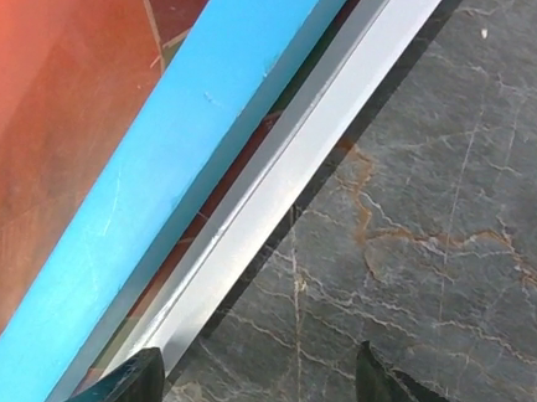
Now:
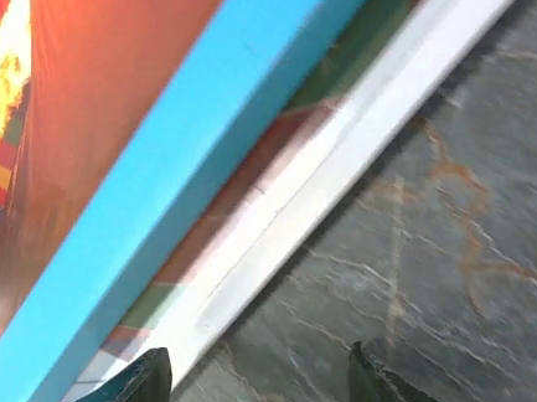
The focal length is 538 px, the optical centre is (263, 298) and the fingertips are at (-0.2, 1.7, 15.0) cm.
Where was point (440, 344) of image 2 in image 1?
[345, 313]
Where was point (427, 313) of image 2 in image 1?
[328, 285]
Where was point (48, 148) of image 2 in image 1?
out of view
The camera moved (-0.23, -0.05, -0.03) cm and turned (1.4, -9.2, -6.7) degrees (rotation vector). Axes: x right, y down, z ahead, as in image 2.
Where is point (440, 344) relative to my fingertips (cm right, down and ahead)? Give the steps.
Same point in image 1: (345, 313)
Lens distortion: small
With the camera's turn undone = (345, 313) rotated by (-1.4, 9.2, 6.7) degrees = (433, 342)
Disparity in x = 433 - 440 = -7 px, too small to triangulate
Depth by eye ~ 14.6 cm
Right of the camera = (x - centre x) * depth / focal length = (440 - 263) * 14.6 / 538 = 4.8 cm
Down from the camera = (y - centre y) * depth / focal length = (344 - 298) * 14.6 / 538 = 1.2 cm
Offset = (right, down, depth) - fingertips = (4.8, 1.2, 14.6) - (-0.2, 1.7, 15.0) = (5.0, -0.5, -0.4) cm
Is that point where the fingertips would close? maybe
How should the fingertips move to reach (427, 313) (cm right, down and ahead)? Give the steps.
Same point in image 1: (328, 285)
Lens distortion: small
With the camera's turn undone = (328, 285) rotated by (-1.4, 9.2, 6.7) degrees = (418, 311)
Disparity in x = 418 - 427 = -9 px, too small to triangulate
Depth by eye ~ 14.6 cm
Right of the camera = (x - centre x) * depth / focal length = (427 - 263) * 14.6 / 538 = 4.5 cm
Down from the camera = (y - centre y) * depth / focal length = (313 - 298) * 14.6 / 538 = 0.4 cm
Offset = (right, down, depth) - fingertips = (4.5, 0.4, 14.6) - (-0.2, 1.7, 15.0) = (4.7, -1.3, -0.4) cm
Is that point where the fingertips would close? maybe
